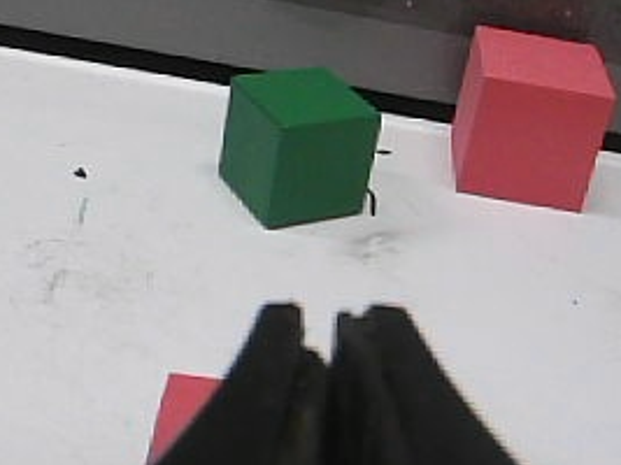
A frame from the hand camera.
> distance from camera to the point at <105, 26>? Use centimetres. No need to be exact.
57 centimetres.
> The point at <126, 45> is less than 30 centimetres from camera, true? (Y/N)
N.
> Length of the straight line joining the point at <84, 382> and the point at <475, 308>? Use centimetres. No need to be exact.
16 centimetres.
